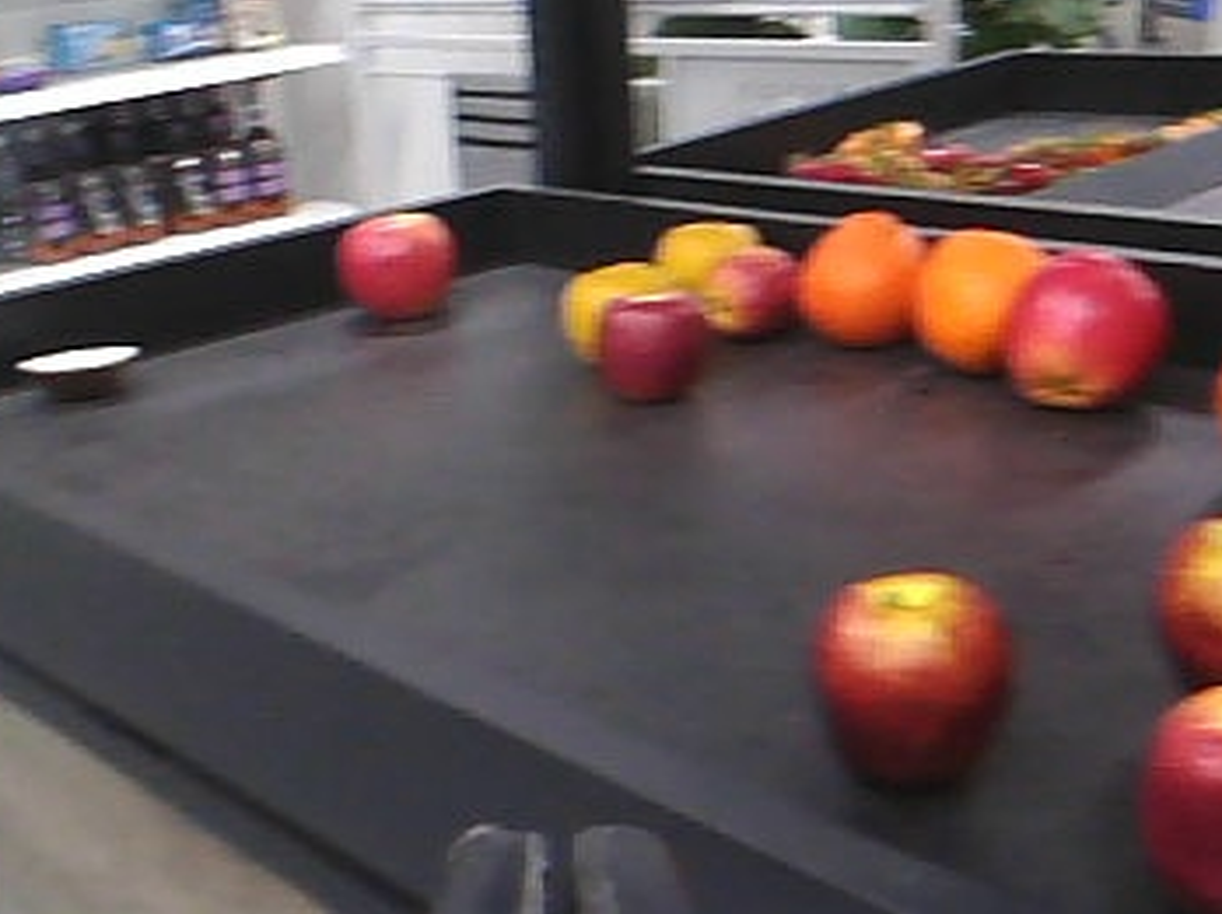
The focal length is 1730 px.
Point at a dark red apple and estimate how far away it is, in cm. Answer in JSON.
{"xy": [397, 257], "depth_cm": 142.9}
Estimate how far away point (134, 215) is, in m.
3.249
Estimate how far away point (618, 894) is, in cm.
10.6
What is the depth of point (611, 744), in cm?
58.7
